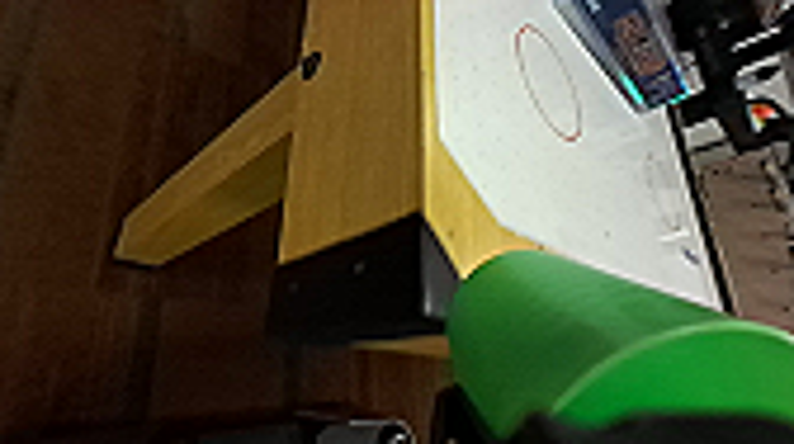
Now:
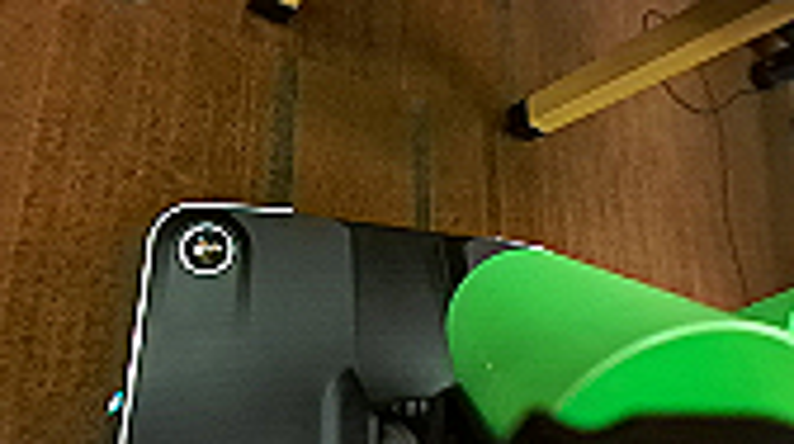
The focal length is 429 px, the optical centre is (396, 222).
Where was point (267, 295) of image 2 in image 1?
out of view
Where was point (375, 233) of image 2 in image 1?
out of view
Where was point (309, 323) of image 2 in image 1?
out of view
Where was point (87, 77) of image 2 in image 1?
out of view
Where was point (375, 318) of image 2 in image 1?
out of view
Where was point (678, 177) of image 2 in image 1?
hidden
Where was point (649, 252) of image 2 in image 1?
hidden
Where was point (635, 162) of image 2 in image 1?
hidden
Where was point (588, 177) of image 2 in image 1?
hidden
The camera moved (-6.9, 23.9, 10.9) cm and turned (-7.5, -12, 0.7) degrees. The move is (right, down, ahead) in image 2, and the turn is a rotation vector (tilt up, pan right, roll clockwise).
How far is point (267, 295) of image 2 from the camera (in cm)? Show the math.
Match in image 1: out of view, so can't triangulate
Depth by eye: about 49.4 cm
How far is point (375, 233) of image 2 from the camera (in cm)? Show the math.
Match in image 1: out of view, so can't triangulate
Depth by eye: about 61.5 cm
